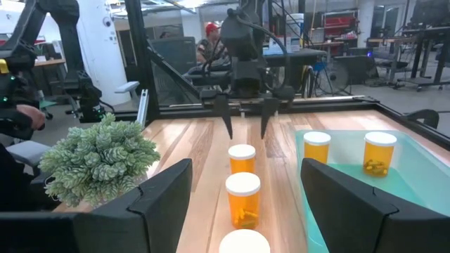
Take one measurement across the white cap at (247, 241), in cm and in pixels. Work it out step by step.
Actual span ≈ 4.2 cm
Edge pixels: (221, 241), (266, 241)
Span in pixels = 266 - 221 = 45 px
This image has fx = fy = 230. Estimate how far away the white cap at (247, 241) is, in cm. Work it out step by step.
Depth = focal length · actual span / span in pixels = 230 · 4.2 / 45 = 21.5 cm
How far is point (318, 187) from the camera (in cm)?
8.9
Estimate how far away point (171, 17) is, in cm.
321.3
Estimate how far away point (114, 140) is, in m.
0.327
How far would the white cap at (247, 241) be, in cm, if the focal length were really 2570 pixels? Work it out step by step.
Depth = focal length · actual span / span in pixels = 2570 · 4.2 / 45 = 239.9 cm
